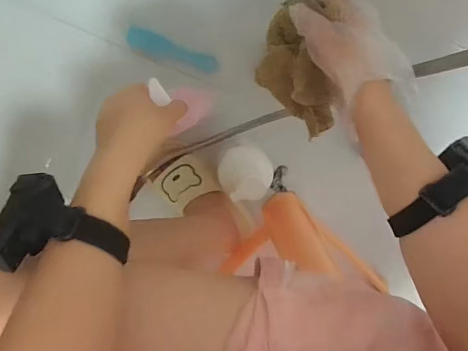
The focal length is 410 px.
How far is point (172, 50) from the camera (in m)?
0.76
